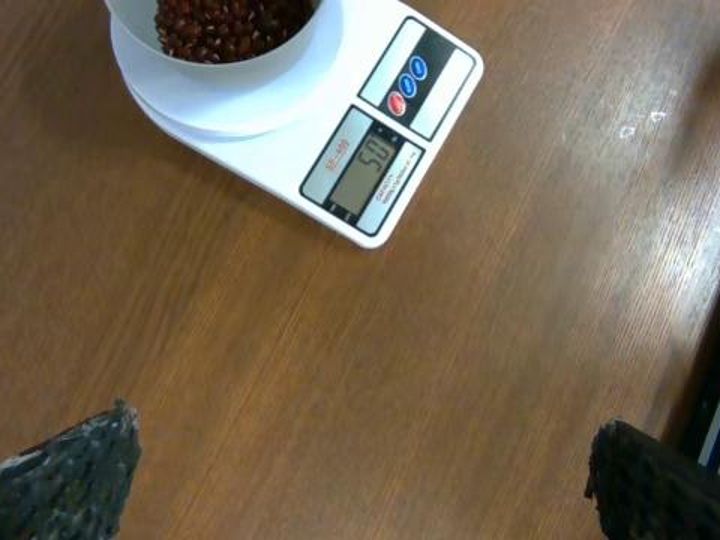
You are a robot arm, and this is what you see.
[request] Range to the spot at column 467, row 498 (centimeters)? Just the number.
[reply] 29.7
[request] Say whether the spot at column 275, row 237 is located less than 70 cm from the camera that shot this.
[reply] Yes
[request] Which sits further from the lens, the spot at column 98, row 83 or the spot at column 671, row 500?
[reply] spot at column 98, row 83
[request] From this vantage point, how far off is the spot at column 165, row 285 (centimeters)? Just the number.
[reply] 31.2
